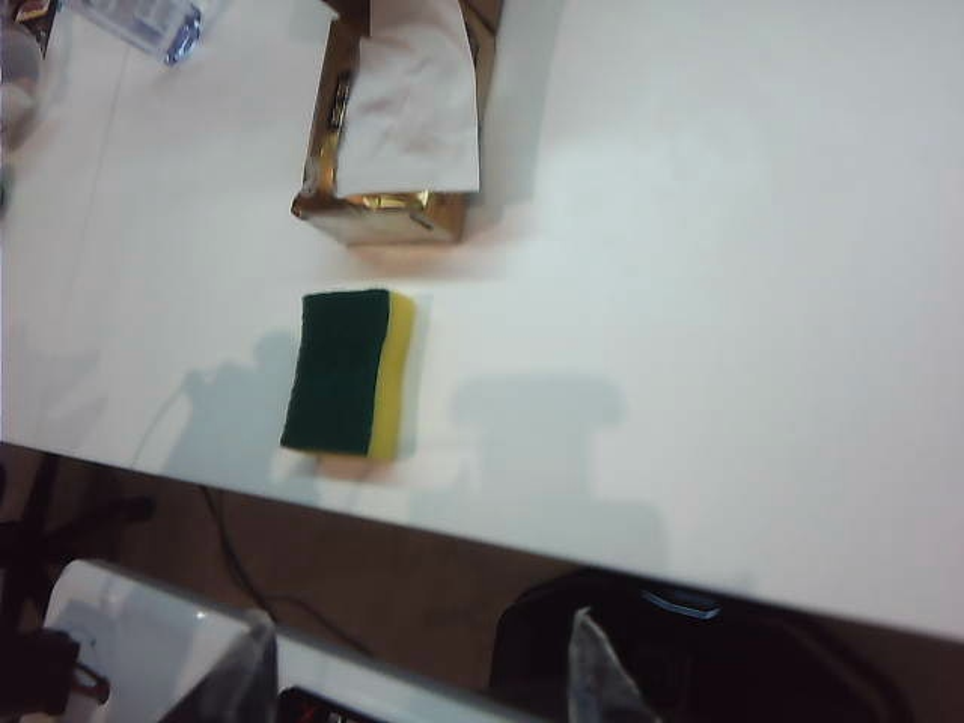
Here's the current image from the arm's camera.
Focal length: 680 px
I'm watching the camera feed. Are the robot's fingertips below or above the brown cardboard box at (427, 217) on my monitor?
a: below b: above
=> a
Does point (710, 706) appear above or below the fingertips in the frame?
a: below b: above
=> a
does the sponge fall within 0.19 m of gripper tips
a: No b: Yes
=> a
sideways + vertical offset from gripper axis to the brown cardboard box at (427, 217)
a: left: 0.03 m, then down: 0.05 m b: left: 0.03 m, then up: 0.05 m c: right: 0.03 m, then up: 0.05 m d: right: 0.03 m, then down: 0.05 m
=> a
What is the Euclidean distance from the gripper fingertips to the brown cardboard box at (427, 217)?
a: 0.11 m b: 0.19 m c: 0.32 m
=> c
